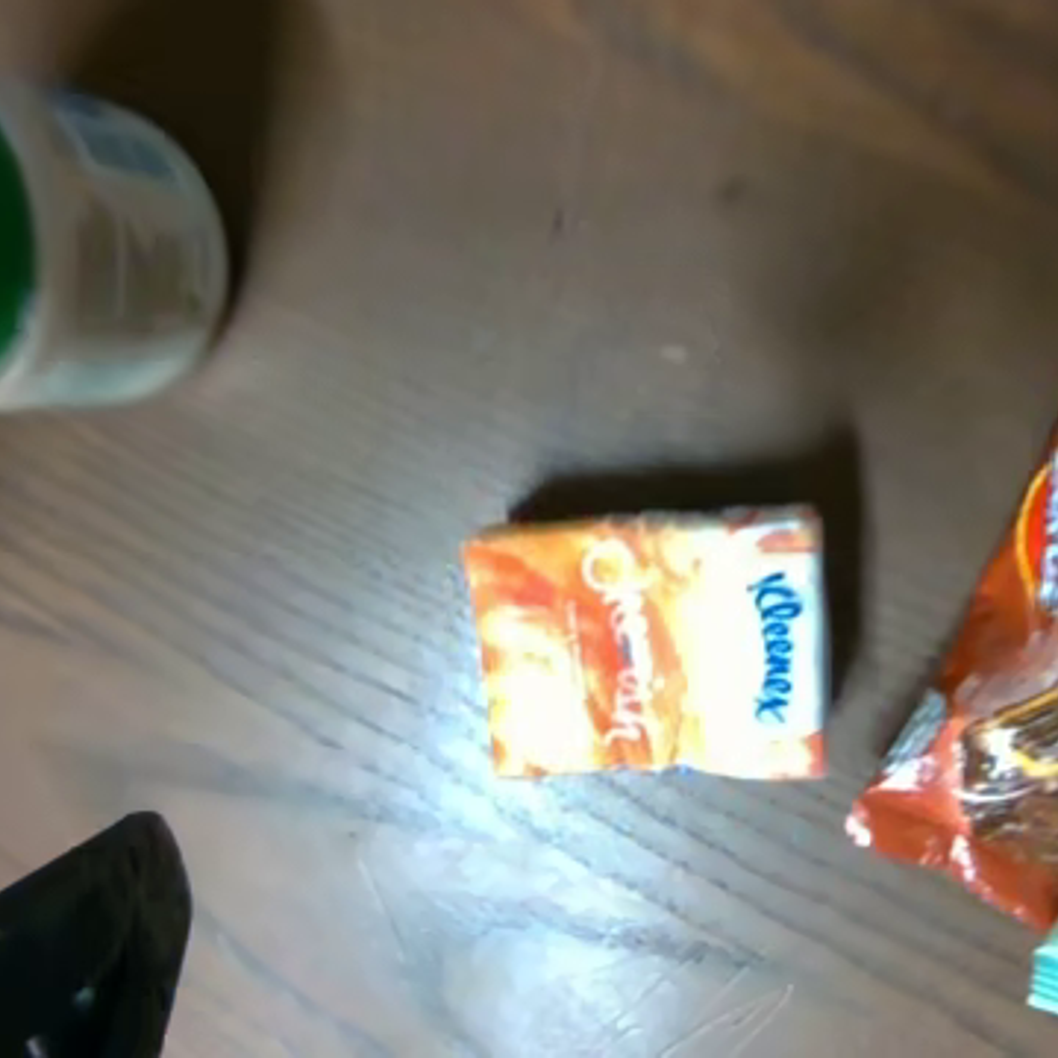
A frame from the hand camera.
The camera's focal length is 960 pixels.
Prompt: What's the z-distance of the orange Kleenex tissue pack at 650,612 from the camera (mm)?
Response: 186 mm

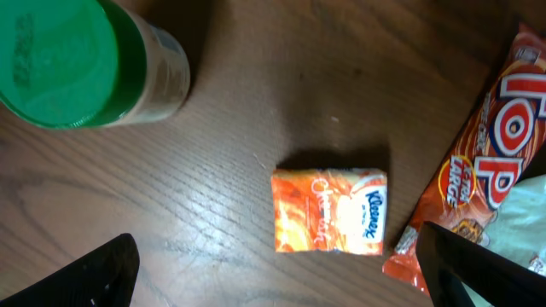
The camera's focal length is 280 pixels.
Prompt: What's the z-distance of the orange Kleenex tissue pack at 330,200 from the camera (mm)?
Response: 171 mm

